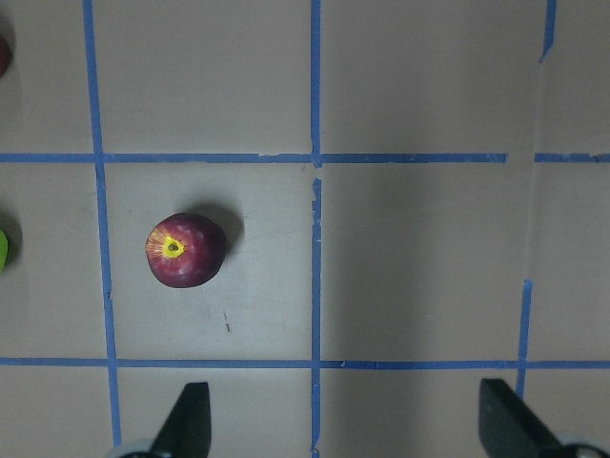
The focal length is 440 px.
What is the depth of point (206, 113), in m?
0.477
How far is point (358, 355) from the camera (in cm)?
51.6
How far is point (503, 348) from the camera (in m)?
0.512
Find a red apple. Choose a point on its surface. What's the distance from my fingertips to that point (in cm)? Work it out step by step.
Where the fingertips would meet: at (341, 389), depth ≈ 16.0 cm
Red apple: at (187, 243), depth ≈ 42.4 cm
Ahead = object depth - fingertip depth = 42.4 - 16.0 = 26.4 cm
Right of the fingertips ≈ -12.8 cm
Down from the fingertips ≈ -4.5 cm
Total distance = √(ahead² + right² + down²) = √(26.4² + (-12.8)² + (-4.5)²) = 29.7 cm
